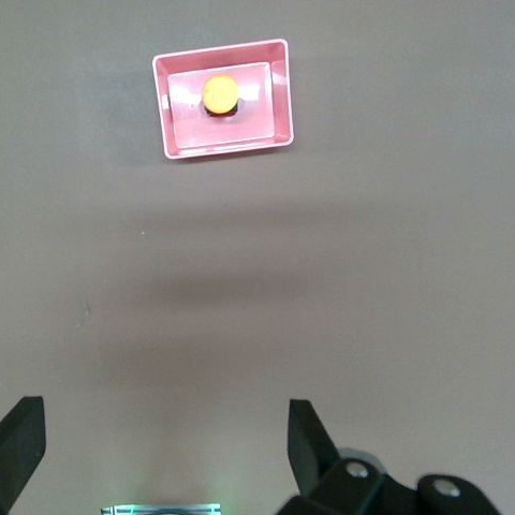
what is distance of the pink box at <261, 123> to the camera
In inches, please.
Around 20.4 inches.

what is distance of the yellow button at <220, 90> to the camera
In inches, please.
Around 17.1 inches.

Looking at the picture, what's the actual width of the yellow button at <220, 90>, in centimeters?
Approximately 3.7 centimeters.

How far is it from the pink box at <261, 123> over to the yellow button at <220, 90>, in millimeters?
The distance is about 100 millimeters.

